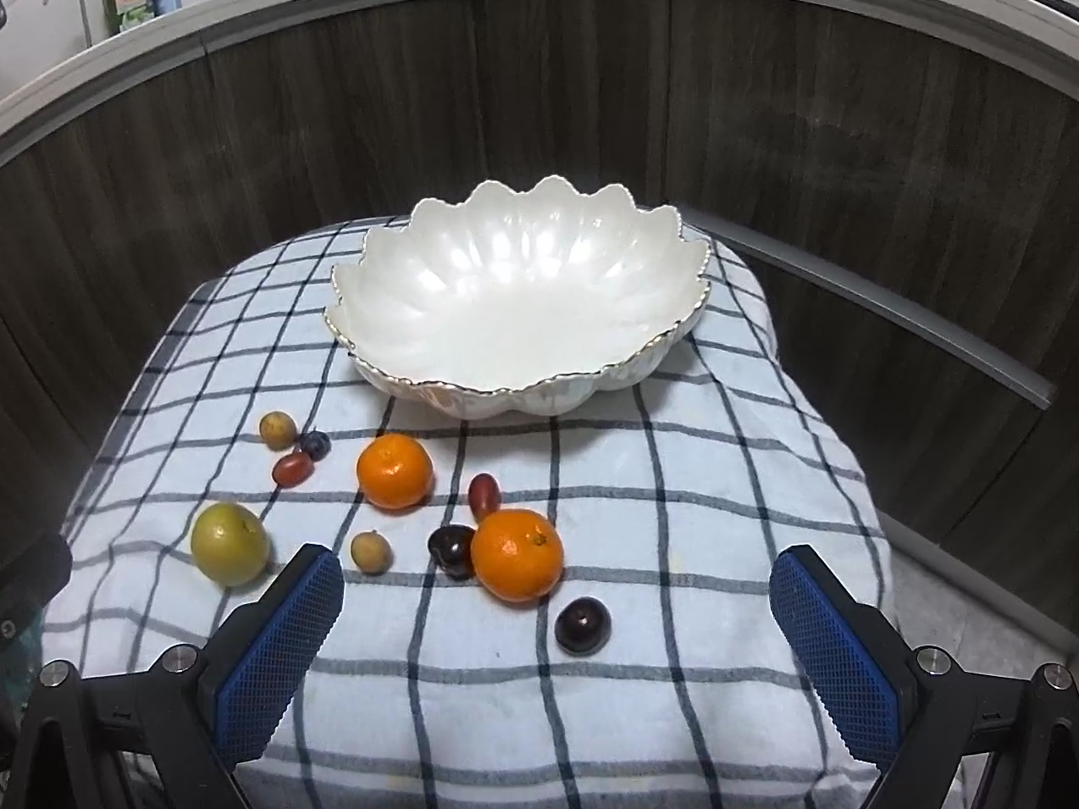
Of left or right, which half of the picture lacks the yellow-green fruit at pixel (231,548)?
A. right B. left

A

Cutting a strip off one side of this photo to lose the round orange citrus fruit at pixel (517,548) but keep the yellow-green fruit at pixel (231,548), which side should I cut, left or right?
A. left B. right

B

